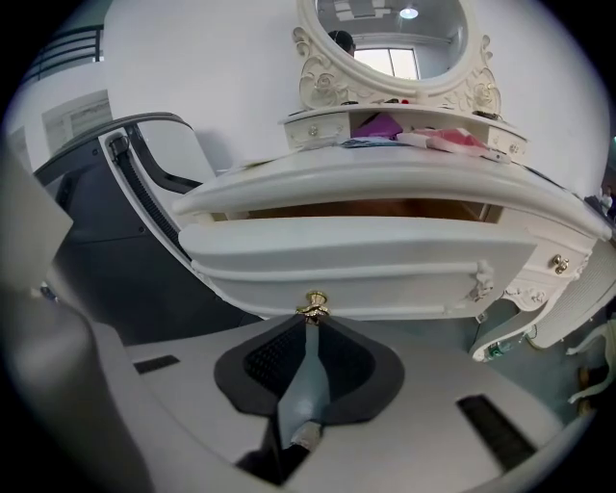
The camera is separated from the dressing table @ [384, 183] by 3.8 inches.
The estimated depth of pixel [346, 284] from the camera is 4.6 inches.
The z-distance from the camera to the drawer @ [357, 266] is 4.3 inches.
